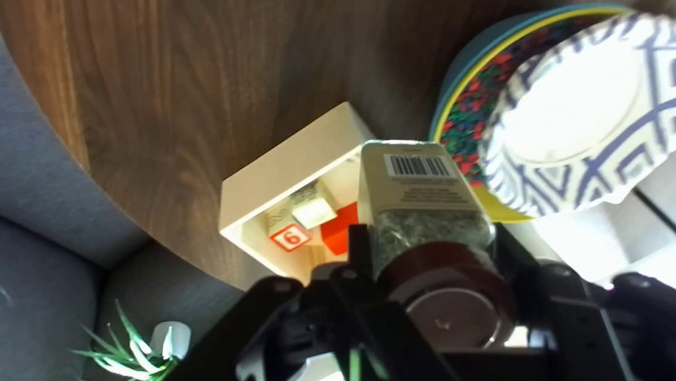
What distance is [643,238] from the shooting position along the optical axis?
0.549 m

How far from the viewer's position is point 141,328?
117.5 centimetres

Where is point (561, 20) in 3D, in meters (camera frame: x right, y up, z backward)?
(0.130, 0.099, -0.256)

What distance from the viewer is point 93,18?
11.42 inches

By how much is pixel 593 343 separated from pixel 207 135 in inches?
12.67

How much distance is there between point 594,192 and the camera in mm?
335

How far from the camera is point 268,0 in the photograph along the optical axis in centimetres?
29.7

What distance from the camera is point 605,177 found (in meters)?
0.333

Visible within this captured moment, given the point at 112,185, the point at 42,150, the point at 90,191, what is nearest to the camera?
the point at 112,185

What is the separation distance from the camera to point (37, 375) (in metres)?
1.036

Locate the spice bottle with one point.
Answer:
(423, 197)

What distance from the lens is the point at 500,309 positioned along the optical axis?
12.7cm

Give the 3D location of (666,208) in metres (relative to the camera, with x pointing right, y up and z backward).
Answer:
(0.387, -0.021, -0.512)

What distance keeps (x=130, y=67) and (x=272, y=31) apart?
10.3 centimetres

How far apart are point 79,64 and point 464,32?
0.902 ft

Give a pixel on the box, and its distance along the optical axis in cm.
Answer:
(297,161), 34.2 cm

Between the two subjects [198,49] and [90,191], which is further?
[90,191]

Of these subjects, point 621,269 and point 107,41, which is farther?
point 621,269

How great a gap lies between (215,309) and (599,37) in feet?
3.824
